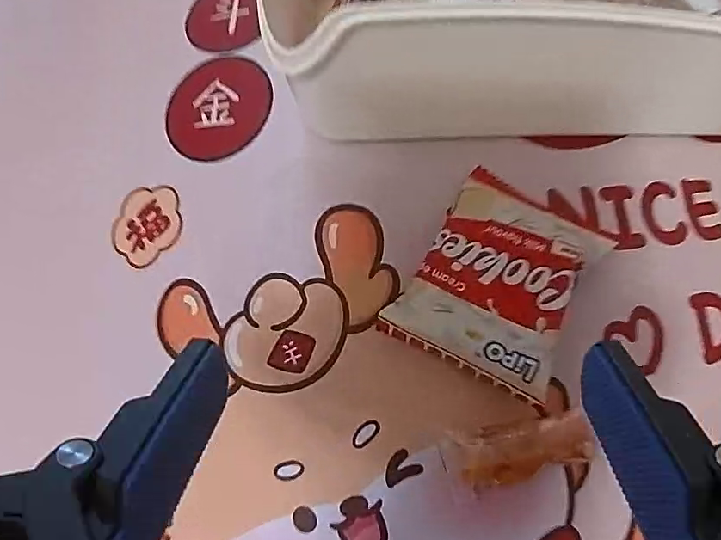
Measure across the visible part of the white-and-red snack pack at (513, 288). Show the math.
Physical size ≈ 5.6 cm
Edges: (429, 248), (565, 313)
Size in pixels = √((565 − 429)² + (313 − 248)²) = 151 px
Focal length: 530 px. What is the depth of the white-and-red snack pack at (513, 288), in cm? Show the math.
Distance from the camera = focal length × physical size ÷ size in pixels = 530 × 5.6 ÷ 151 = 19.7 cm
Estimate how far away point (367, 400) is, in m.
0.19
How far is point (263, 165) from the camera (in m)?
0.23
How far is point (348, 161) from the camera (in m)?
0.23
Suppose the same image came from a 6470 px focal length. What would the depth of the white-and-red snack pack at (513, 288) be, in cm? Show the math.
Distance from the camera = focal length × physical size ÷ size in pixels = 6470 × 5.6 ÷ 151 = 239.9 cm
